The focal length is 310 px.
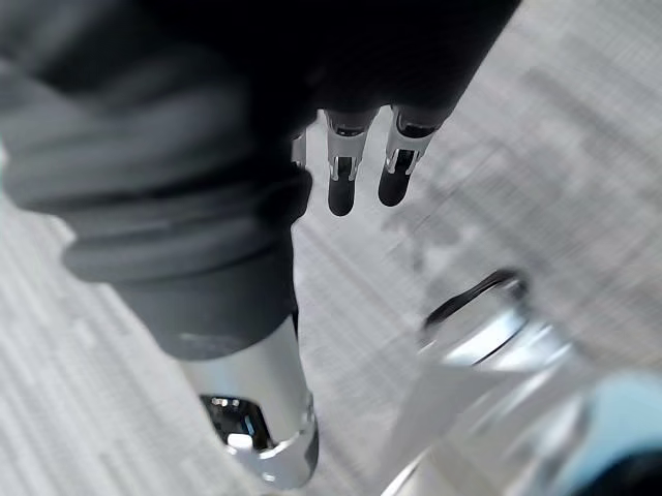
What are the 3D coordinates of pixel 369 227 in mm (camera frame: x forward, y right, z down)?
(511, 82, -52)

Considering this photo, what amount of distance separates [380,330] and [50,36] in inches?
19.57

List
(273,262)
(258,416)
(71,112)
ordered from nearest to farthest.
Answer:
(71,112) < (273,262) < (258,416)

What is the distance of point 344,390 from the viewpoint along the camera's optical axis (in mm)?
512

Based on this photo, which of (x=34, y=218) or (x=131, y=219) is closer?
(x=131, y=219)

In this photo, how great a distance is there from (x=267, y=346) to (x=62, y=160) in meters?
0.054

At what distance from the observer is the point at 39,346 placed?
79.5cm

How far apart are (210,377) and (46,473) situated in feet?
3.649

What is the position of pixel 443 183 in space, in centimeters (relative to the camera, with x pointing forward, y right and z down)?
(47.7, 18.9, -11.7)

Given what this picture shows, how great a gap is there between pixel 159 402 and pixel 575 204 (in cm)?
80.9

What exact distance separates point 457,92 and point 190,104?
0.216 feet

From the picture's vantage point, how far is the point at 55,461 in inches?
30.45

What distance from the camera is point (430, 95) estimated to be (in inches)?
2.82

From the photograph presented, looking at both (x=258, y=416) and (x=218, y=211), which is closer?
(x=218, y=211)

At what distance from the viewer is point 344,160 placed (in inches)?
5.12

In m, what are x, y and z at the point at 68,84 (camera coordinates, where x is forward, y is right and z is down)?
(0.040, -0.032, -0.022)

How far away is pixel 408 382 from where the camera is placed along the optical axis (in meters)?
0.473

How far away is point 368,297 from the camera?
505 millimetres

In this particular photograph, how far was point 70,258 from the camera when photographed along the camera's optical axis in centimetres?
5.8

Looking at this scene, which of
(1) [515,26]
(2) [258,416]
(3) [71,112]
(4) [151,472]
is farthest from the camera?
(4) [151,472]

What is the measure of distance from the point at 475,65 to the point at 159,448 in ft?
2.667

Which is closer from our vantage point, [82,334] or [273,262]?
[273,262]

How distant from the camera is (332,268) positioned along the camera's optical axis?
1.735 feet
